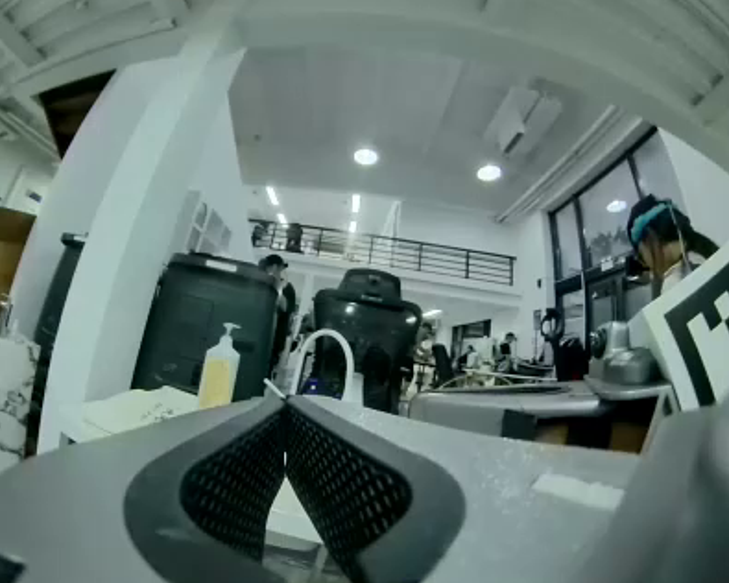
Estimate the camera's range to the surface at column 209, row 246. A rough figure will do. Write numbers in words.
two hundred sixty-three centimetres
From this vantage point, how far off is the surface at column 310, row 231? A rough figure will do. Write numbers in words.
seven hundred eleven centimetres
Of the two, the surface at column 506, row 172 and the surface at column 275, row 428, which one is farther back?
the surface at column 506, row 172
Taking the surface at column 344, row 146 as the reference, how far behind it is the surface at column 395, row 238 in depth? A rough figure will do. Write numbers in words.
one hundred fifty-three centimetres
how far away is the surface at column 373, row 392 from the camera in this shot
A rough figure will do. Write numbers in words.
one hundred thirty-five centimetres
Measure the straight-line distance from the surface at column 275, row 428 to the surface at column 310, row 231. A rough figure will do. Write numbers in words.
seven hundred thirty-two centimetres
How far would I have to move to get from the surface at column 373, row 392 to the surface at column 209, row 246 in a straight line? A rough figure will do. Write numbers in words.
two hundred thirty-three centimetres
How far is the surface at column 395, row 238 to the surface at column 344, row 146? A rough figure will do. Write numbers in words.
two hundred sixty centimetres
